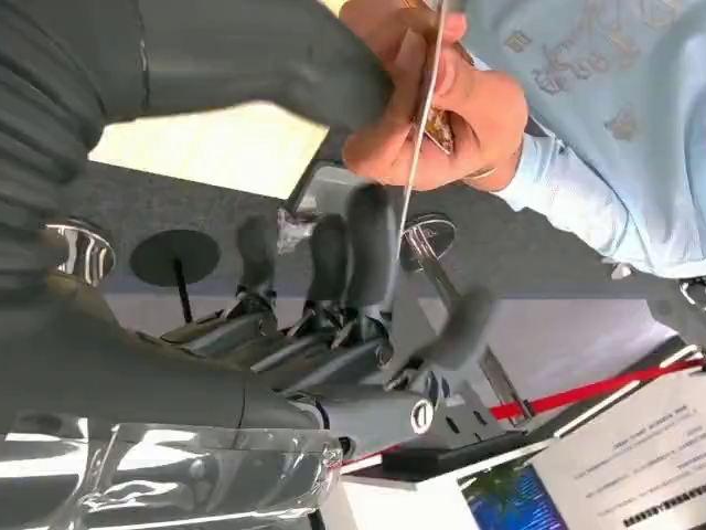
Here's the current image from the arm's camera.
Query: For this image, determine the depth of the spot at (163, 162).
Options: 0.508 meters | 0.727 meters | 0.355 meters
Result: 0.508 meters
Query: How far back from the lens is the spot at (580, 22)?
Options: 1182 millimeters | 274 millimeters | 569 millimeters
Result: 569 millimeters
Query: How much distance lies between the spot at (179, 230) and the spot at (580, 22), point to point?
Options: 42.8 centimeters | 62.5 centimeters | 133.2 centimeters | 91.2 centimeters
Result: 133.2 centimeters
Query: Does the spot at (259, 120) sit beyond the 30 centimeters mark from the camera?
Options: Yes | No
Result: Yes
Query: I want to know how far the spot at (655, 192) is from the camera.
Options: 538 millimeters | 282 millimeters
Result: 538 millimeters
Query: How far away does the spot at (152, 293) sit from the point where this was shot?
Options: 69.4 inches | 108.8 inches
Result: 69.4 inches
